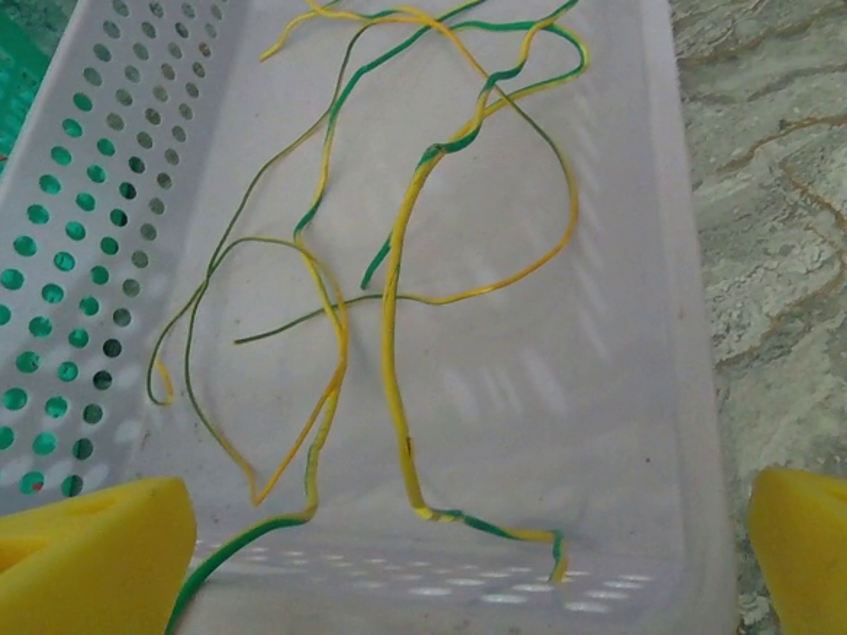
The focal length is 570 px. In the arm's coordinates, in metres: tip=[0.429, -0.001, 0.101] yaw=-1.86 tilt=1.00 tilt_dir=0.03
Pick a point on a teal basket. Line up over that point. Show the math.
Teal basket: at (23, 63)
Where the gripper would land: (598, 533)
Offset right in the picture ≈ -0.221 m
Offset up in the picture ≈ 0.206 m
Picture right, in the arm's axes = (cos(yaw), sin(yaw)) = (cos(-1.86), sin(-1.86)) = (-0.285, -0.958)
Picture up, in the arm's axes = (-sin(yaw), cos(yaw)) = (0.958, -0.285)
Move = offset right × picture right + offset up × picture up = -0.221 × (-0.285, -0.958) + 0.206 × (0.958, -0.285) = (0.260, 0.153) m
New position = tip + move = (0.429, -0.001) + (0.260, 0.153) = (0.689, 0.152) m
Length of the move = √(0.260² + 0.153²) = 0.302 m
Lined up before the move (within 0.02 m)? 0.302 ≥ 0.02, so no
